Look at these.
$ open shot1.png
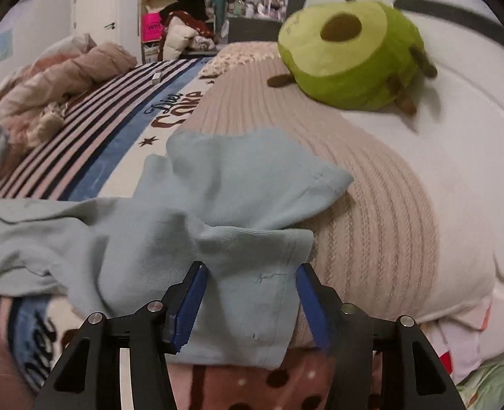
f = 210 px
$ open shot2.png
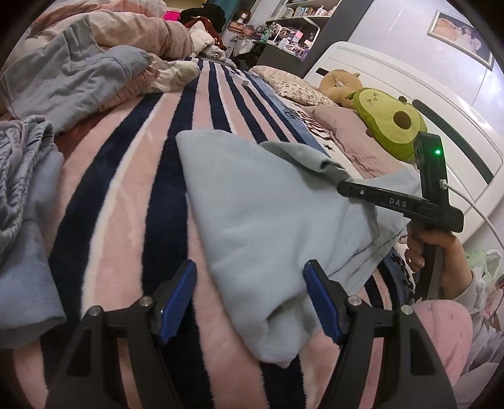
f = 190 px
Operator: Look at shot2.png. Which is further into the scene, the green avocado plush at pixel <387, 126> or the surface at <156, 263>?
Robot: The green avocado plush at pixel <387, 126> is further away.
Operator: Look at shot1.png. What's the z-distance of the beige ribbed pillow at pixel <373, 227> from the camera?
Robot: 0.122 metres.
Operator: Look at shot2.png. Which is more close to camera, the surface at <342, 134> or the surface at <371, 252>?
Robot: the surface at <371, 252>
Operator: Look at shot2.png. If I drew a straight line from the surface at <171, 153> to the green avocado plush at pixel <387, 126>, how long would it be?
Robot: My estimate is 0.759 metres.
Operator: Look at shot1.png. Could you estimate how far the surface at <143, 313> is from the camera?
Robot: Around 0.068 metres.
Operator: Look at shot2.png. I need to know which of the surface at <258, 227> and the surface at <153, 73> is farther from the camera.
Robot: The surface at <153, 73>.
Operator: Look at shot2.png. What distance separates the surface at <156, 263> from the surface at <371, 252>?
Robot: Around 0.232 metres, point to point.
